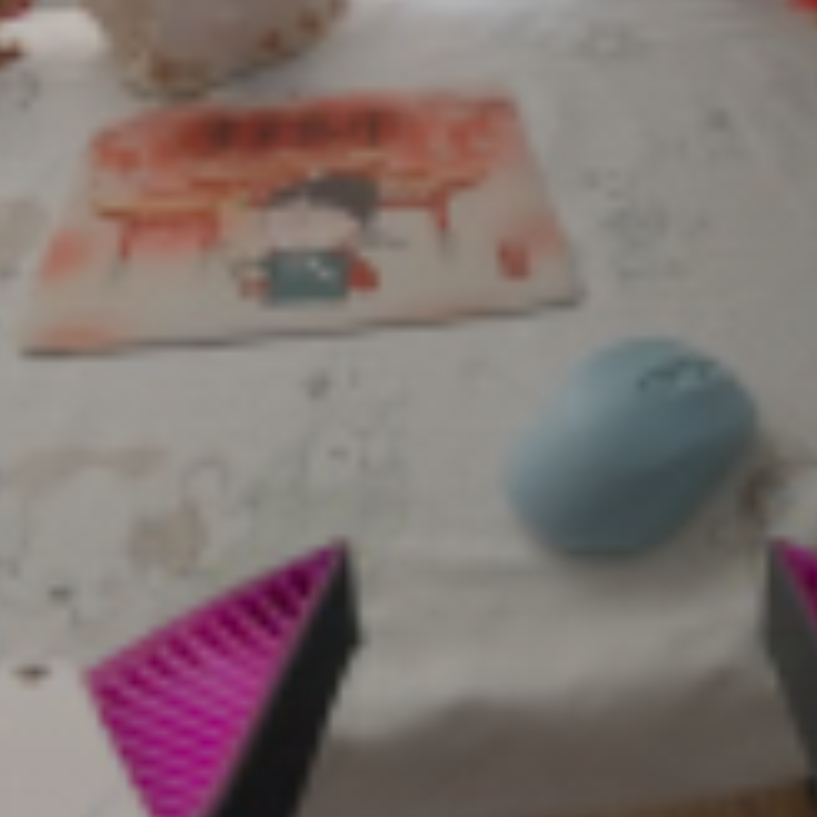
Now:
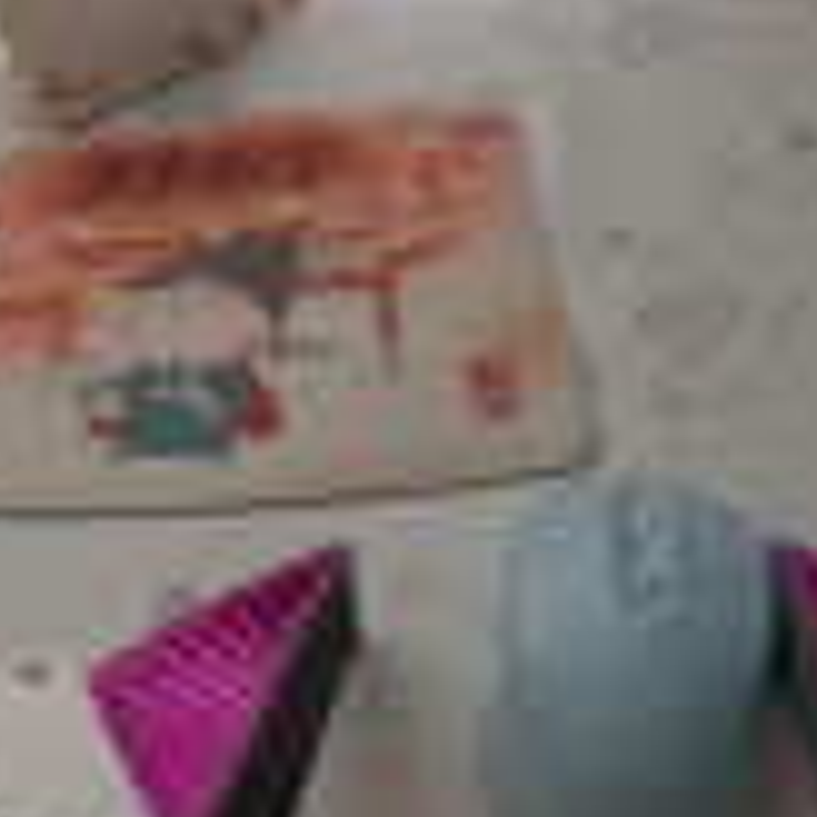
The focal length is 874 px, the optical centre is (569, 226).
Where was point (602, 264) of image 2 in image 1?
[579, 194]
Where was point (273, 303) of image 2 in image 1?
[362, 214]
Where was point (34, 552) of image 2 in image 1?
[212, 363]
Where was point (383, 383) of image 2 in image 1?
[443, 259]
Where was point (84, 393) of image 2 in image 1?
[233, 269]
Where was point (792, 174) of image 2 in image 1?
[709, 142]
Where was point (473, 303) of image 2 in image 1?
[497, 215]
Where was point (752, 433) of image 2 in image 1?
[676, 290]
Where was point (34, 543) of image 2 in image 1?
[212, 357]
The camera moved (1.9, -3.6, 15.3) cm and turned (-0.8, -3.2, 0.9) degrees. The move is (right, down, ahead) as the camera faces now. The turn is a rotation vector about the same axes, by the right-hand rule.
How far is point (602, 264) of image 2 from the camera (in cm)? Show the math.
In image 1: (579, 194)
Lens distortion: small
Corrected for the turn = (579, 194) rotated by (0.8, 3.2, -0.9) degrees = (627, 181)
Disparity in y = 181 − 264 = -83 px
Pixels from centre = 181 − 226 = -45 px
Depth = (focal length × move down − pixels from centre × move ahead) ÷ disparity = (874 × (-3.6) − (-45) × 15.3) ÷ (-83) = (-3146.4 − (-688.5)) ÷ (-83) = -2457.9 ÷ (-83) = 29.6 cm
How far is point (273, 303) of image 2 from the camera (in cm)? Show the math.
In image 1: (362, 214)
Lens distortion: too large to triangulate
Depth by eye ≈ 27.8 cm
